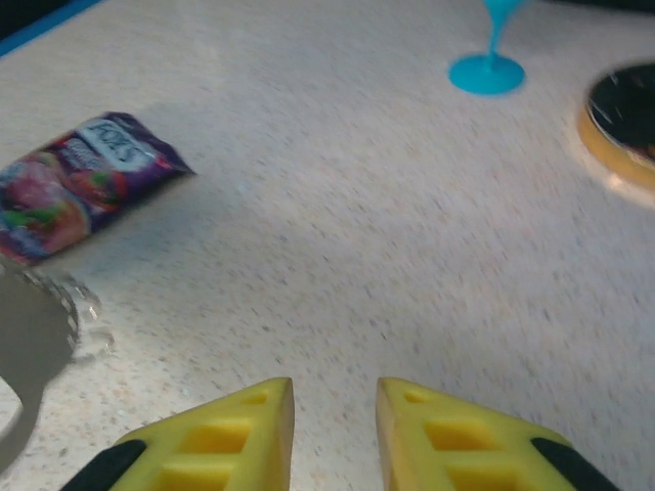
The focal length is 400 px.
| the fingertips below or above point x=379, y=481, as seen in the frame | above |
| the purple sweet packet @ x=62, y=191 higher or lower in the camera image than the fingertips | higher |
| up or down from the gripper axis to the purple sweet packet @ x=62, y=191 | down |
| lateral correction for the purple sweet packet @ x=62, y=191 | left |
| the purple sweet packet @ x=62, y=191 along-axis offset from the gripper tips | 248 mm |
